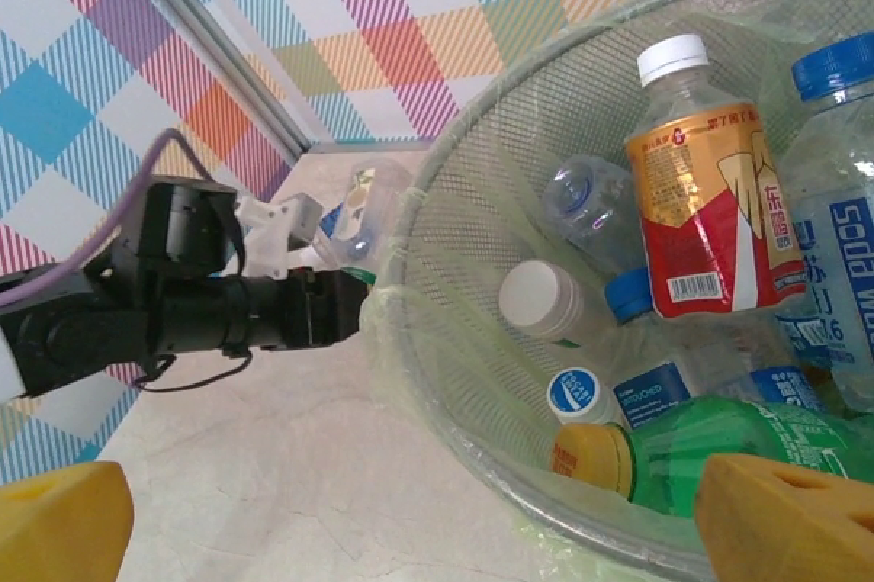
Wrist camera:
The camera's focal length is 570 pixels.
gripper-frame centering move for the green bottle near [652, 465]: Right 0.085 m, down 0.074 m.
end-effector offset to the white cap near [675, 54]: Right 0.124 m, up 0.048 m, forward 0.214 m.
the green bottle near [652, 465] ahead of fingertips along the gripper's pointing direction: 0.080 m.
